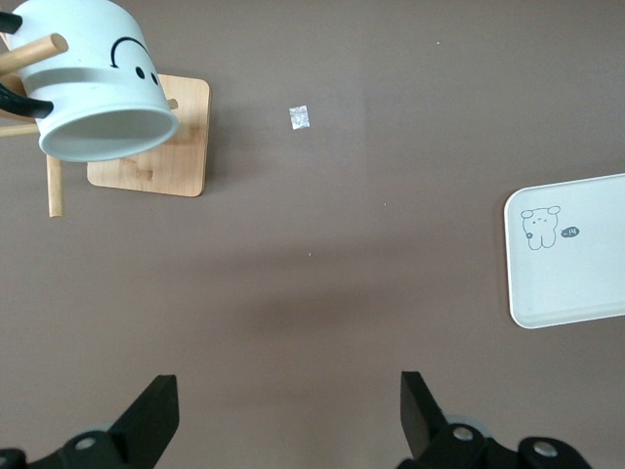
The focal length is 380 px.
1. Could you check which is nearer to the camera, the tray at (576, 254) or the cup at (99, 79)?
The cup
2. Which one's nearer, the spot at pixel (153, 41) or the spot at pixel (495, 364)?
The spot at pixel (153, 41)
3. what depth is the spot at pixel (269, 267) at
56.7 cm
4. Estimate depth: the spot at pixel (555, 180).
55.6 cm
5. What's the distance from my viewpoint to the spot at pixel (360, 234)?
56.3 cm
